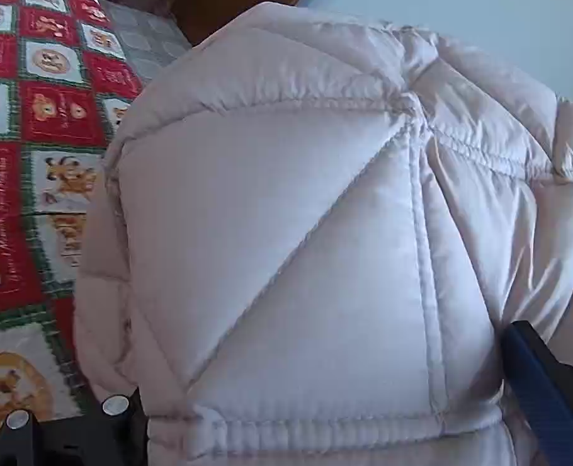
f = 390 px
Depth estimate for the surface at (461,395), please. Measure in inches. Somewhere near 3.5 inches.
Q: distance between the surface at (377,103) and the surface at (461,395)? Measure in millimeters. approx 85 millimeters
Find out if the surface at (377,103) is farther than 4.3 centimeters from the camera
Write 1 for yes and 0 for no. 1
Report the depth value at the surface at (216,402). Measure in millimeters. The depth is 77 millimeters.
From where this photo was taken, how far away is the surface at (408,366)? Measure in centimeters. It's roughly 8.7 centimeters from the lens.
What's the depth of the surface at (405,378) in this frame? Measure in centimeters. It's about 8.6 centimeters away.
